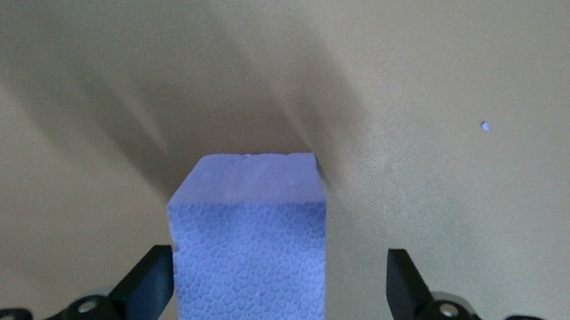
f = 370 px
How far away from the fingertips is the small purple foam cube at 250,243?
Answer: Something like 34 millimeters.
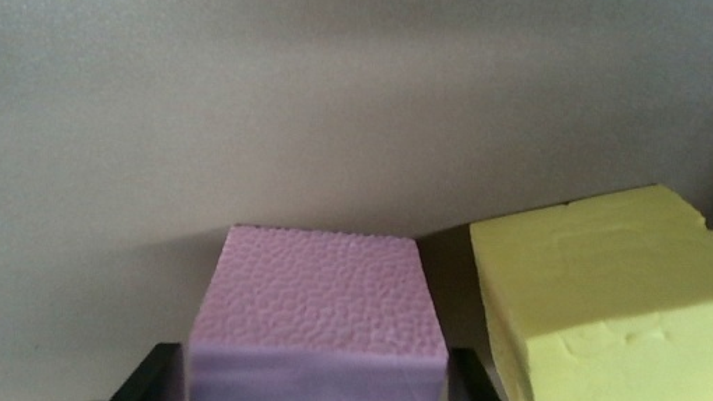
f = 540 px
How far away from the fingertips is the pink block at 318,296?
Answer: Something like 36 millimeters.
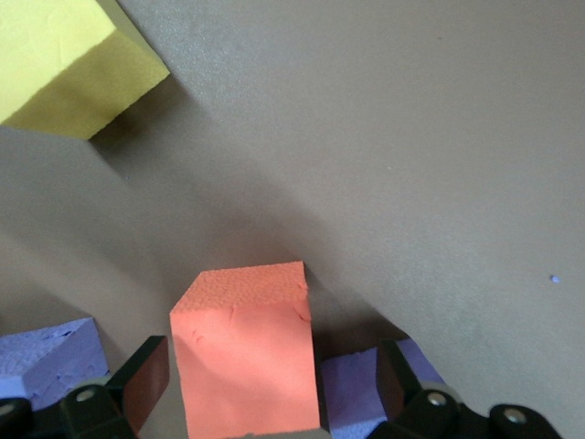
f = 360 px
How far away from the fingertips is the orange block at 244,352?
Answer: Something like 19 millimeters.
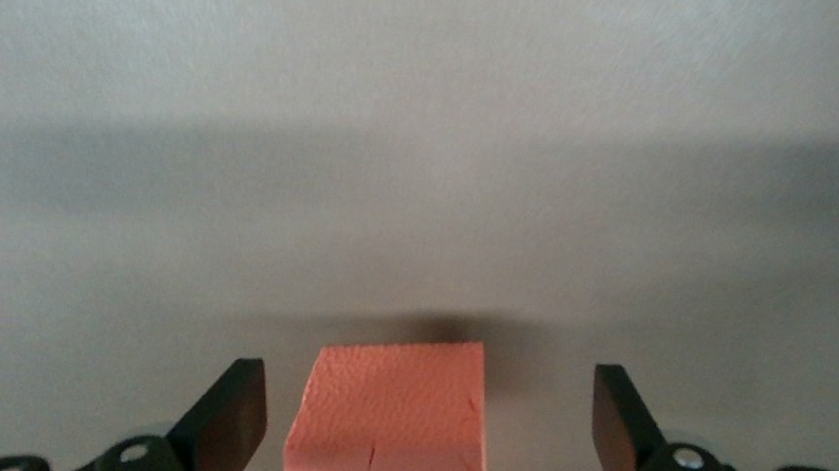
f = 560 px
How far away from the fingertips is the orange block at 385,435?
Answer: Something like 19 millimeters.
